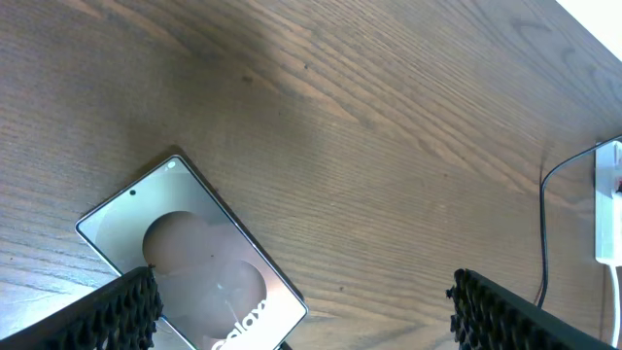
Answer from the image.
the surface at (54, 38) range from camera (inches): 8.1
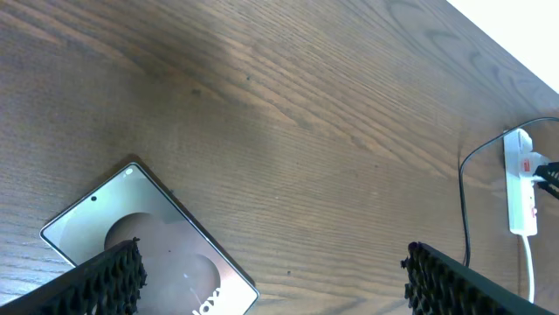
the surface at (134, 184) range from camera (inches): 8.7
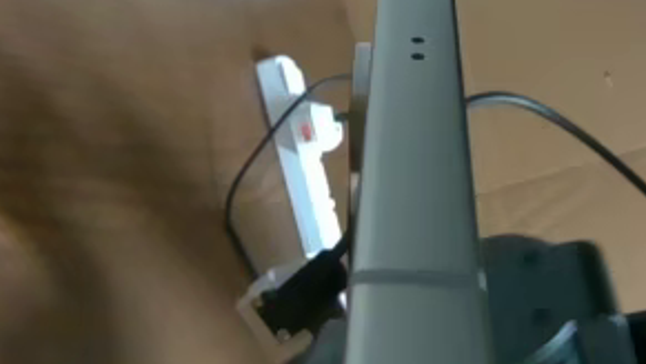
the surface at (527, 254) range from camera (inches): 10.9
